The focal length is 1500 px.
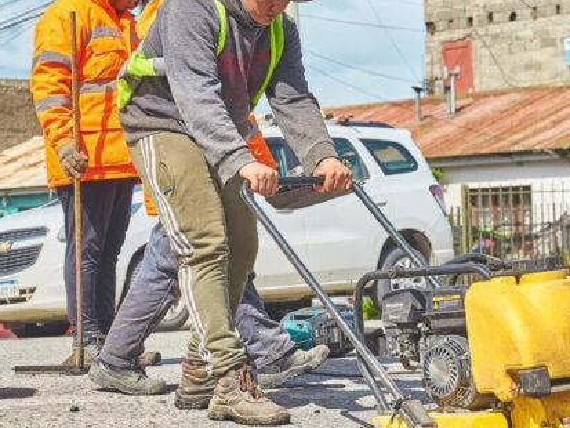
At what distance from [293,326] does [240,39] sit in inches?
82.7

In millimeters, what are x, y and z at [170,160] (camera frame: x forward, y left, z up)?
(6065, 464, 215)

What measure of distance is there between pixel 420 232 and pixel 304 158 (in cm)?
827

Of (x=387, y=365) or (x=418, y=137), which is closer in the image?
(x=387, y=365)

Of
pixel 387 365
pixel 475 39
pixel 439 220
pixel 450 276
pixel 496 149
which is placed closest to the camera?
pixel 450 276

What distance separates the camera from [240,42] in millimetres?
6103

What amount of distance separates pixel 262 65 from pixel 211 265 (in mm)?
919

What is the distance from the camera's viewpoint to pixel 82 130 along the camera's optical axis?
8.17 meters

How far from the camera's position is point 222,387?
5.92m

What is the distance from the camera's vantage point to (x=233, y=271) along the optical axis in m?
6.40

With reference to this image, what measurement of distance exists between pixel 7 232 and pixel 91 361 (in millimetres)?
6151

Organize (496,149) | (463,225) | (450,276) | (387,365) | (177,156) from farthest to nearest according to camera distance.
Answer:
(496,149) → (463,225) → (387,365) → (177,156) → (450,276)

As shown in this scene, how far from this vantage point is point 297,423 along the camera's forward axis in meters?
5.92

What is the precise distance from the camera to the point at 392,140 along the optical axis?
14.7 m

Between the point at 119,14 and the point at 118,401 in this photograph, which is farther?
the point at 119,14

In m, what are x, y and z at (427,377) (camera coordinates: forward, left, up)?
(4.96, -0.47, -0.54)

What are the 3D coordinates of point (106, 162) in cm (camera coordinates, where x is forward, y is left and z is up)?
(814, 97, 28)

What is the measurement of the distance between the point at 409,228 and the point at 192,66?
8.63m

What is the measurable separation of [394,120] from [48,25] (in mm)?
26414

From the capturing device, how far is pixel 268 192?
5.59m

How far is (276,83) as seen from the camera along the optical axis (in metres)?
6.39

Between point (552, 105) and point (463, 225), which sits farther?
point (552, 105)

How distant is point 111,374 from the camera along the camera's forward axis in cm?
694
